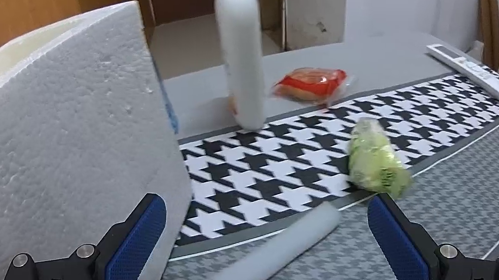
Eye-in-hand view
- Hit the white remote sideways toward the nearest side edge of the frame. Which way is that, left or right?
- Right
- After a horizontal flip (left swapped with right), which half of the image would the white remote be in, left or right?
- Left
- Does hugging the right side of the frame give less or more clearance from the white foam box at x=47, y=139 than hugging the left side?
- More
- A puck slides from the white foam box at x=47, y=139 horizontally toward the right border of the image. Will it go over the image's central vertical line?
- Yes
